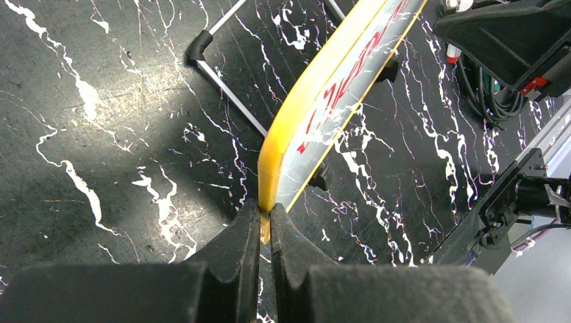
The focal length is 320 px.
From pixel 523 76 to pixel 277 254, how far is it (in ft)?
0.841

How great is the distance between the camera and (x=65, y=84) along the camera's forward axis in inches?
8.17

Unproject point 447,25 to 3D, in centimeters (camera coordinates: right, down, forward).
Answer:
(13.2, -11.1, 26.6)

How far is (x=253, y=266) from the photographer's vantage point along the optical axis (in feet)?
0.271

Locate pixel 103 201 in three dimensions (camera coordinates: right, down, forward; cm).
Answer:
(-13.1, 2.9, 22.1)

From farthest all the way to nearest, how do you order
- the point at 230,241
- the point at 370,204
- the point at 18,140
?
the point at 370,204, the point at 18,140, the point at 230,241

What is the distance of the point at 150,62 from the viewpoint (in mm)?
236

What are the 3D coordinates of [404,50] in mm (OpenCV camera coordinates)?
(141, -132, 388)

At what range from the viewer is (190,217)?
0.835 feet

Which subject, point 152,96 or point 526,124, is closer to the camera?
point 152,96

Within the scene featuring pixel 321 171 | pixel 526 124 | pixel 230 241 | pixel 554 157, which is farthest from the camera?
pixel 554 157

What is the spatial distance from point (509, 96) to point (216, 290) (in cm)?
60.8

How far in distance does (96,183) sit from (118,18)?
121 millimetres

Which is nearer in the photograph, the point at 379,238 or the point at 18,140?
the point at 18,140

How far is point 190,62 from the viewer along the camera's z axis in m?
0.253

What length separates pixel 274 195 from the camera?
116mm

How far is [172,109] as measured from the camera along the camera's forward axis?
0.807 ft

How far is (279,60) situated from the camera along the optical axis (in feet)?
0.973

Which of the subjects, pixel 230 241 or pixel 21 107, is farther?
pixel 21 107

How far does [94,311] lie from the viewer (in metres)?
0.029

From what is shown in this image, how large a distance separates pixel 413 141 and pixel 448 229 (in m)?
0.143

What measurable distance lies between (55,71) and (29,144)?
52mm

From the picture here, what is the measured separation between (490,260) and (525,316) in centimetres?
17.6
